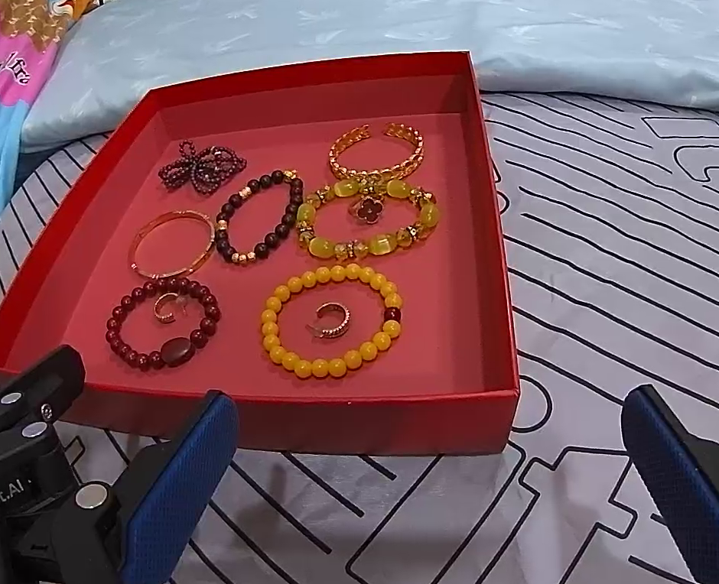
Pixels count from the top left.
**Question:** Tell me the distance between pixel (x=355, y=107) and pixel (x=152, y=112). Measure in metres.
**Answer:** 0.157 metres

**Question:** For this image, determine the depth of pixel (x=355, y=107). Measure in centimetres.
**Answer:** 31.2 centimetres

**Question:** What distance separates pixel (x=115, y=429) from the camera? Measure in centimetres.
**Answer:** 19.1 centimetres

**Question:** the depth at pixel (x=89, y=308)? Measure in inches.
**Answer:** 9.7 inches

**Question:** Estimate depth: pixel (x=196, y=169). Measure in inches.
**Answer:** 11.9 inches

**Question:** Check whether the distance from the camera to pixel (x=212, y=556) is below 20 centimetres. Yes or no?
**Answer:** yes

